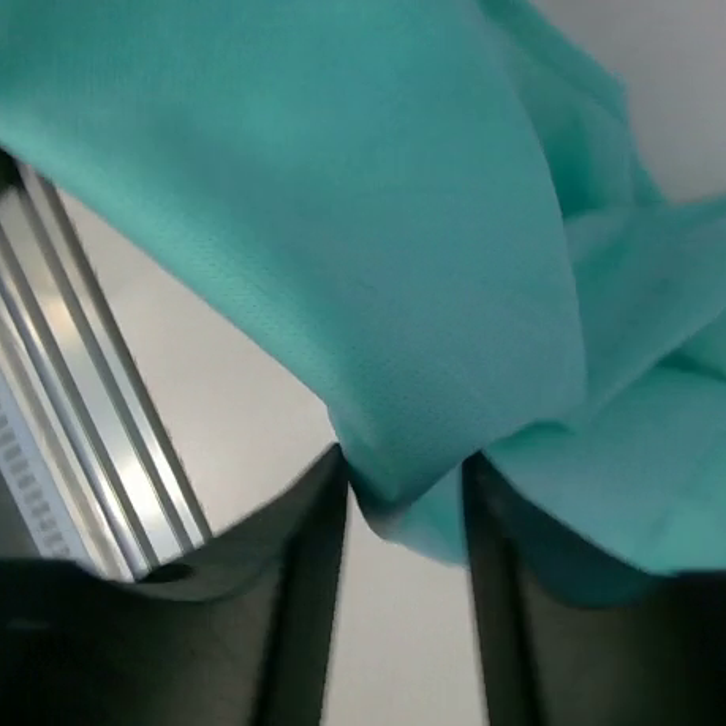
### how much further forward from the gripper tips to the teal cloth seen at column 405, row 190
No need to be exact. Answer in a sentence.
In the gripper's forward direction, the gap from the tips to the teal cloth seen at column 405, row 190 measures 4 cm.

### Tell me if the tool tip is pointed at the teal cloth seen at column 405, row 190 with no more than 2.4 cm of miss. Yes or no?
no

